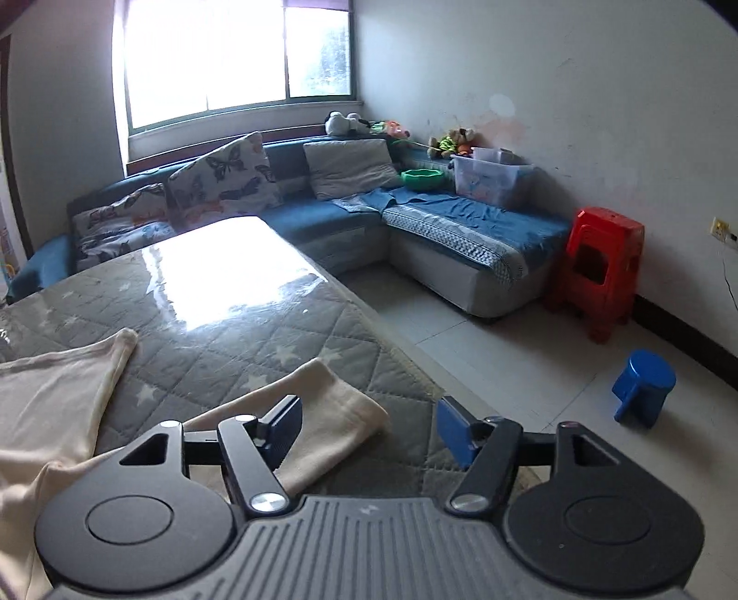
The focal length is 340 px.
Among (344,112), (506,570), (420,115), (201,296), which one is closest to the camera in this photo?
(506,570)

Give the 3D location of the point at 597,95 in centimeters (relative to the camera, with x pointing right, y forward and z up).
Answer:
(108.9, 109.6, 107.9)

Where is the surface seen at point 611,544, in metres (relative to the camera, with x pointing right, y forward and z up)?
(0.041, 0.038, -0.038)

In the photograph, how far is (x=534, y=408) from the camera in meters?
1.048

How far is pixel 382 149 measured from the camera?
2142mm

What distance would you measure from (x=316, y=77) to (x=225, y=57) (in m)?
0.858

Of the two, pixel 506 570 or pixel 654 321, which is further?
pixel 654 321

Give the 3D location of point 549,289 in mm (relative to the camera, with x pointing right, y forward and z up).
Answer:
(860, 1476, 152)

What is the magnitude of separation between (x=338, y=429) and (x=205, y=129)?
2.795m

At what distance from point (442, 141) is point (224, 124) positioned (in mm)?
1679

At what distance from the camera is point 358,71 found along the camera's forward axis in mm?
2544

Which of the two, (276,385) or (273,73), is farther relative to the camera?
(273,73)

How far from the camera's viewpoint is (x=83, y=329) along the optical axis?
32.0cm

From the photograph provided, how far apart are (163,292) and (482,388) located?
1043 mm

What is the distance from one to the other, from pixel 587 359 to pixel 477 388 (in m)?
0.543

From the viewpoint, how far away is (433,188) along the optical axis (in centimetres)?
193.7

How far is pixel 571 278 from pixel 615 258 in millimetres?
257

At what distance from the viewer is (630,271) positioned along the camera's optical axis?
3.858ft

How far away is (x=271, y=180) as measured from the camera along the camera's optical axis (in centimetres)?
187.0

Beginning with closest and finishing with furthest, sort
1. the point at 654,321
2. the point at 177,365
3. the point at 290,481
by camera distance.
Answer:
the point at 290,481 < the point at 177,365 < the point at 654,321

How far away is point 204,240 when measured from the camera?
0.537 metres

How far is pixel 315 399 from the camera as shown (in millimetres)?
228
